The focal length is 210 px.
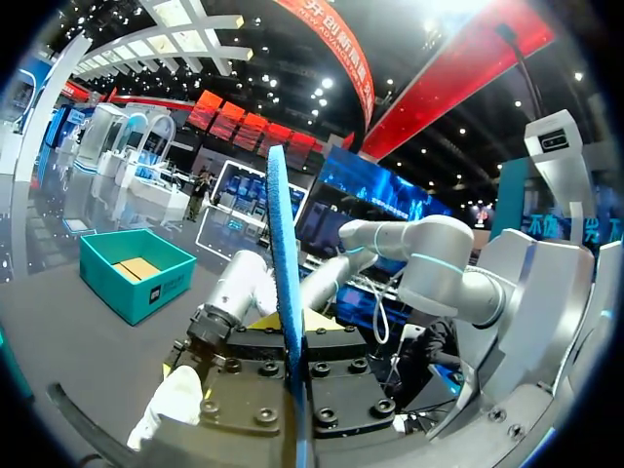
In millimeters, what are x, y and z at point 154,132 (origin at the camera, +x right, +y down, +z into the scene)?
(-3965, -2672, 3877)

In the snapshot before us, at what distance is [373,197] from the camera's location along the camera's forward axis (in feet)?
7.733

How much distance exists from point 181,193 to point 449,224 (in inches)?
212.25

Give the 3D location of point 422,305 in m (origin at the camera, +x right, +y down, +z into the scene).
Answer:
(0.214, 0.131, 0.315)

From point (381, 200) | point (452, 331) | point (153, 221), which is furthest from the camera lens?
point (153, 221)

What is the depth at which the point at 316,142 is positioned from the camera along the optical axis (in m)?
6.359

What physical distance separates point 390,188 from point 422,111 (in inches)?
97.11

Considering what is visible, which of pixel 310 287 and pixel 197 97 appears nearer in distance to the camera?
pixel 310 287

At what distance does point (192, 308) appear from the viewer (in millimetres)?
624

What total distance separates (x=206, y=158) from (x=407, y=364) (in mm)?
7159

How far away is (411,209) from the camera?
2384 millimetres

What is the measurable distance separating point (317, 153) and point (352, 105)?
213.3 centimetres

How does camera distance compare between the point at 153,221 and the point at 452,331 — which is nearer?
the point at 452,331

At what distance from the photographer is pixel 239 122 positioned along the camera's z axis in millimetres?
5994

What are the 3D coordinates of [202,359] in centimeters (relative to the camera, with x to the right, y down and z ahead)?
(-20.1, 24.6, 31.3)

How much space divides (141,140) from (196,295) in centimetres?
548.1

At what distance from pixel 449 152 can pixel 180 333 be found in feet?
21.249

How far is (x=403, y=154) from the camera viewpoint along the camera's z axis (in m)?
5.617

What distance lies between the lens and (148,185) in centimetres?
387.9

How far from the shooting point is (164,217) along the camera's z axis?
12.630 ft

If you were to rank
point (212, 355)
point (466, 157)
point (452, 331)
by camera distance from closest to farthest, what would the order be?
point (212, 355) < point (452, 331) < point (466, 157)

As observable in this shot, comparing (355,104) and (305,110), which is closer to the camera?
(355,104)

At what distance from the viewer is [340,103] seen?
471.4 centimetres
